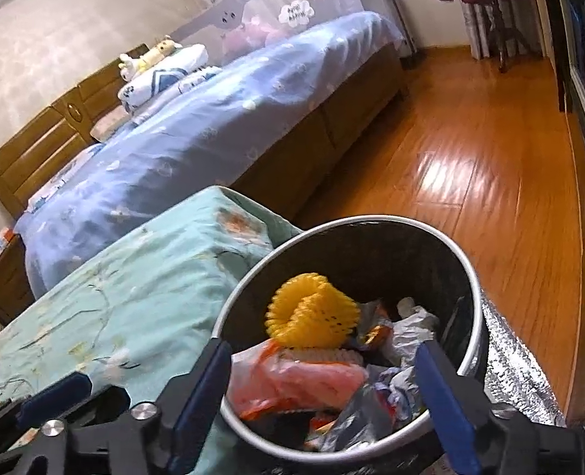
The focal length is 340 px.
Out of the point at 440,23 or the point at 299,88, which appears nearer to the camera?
the point at 299,88

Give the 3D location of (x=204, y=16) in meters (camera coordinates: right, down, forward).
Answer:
(-0.627, -1.512, 1.896)

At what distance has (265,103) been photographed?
0.86m

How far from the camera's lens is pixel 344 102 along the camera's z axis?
116.6 cm

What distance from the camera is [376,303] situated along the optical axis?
0.30 meters

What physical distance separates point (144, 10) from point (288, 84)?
2.48 meters

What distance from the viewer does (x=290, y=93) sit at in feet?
3.06

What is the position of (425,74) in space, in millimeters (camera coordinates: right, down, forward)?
(717, -921, 1620)

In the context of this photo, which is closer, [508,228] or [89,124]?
[508,228]

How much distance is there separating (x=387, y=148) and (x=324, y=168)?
0.942 feet

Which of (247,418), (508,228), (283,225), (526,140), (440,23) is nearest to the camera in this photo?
(247,418)

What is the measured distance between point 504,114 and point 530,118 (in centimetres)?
11.0

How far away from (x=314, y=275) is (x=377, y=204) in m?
0.79

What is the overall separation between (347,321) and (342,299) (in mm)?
19

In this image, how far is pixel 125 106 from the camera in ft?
5.58

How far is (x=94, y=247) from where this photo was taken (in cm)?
57.7

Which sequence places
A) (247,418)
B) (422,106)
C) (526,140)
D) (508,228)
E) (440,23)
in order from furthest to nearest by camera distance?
(440,23), (422,106), (526,140), (508,228), (247,418)

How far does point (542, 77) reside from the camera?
46.42 inches

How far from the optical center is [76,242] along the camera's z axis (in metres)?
0.57

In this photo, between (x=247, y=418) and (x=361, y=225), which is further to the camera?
(x=361, y=225)

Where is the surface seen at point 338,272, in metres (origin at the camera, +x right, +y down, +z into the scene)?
(0.040, 0.031, 0.295)

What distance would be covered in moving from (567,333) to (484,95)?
3.871ft

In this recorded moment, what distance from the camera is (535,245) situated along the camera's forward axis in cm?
64.4
